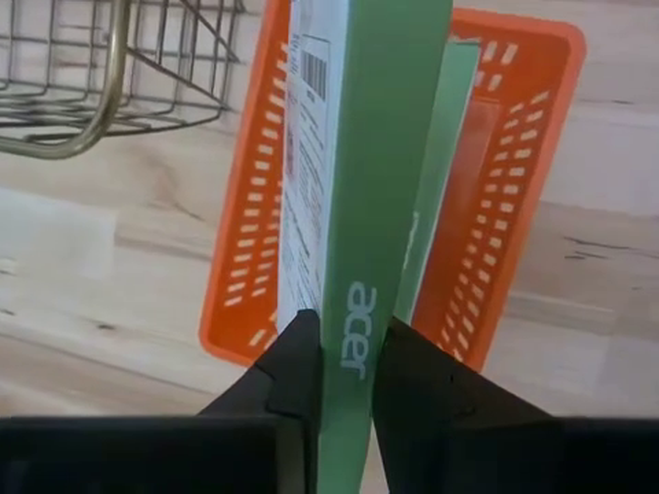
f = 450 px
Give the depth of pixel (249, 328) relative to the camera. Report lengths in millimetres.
Maybe 201 mm.
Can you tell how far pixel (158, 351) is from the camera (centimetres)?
26.1 cm or so.
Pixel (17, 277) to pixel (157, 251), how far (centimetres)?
It's about 10.6 cm.
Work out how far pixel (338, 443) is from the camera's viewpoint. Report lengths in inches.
Around 3.8 in.
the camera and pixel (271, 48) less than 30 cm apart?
Yes.
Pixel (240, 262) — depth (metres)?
Maybe 0.194 m.
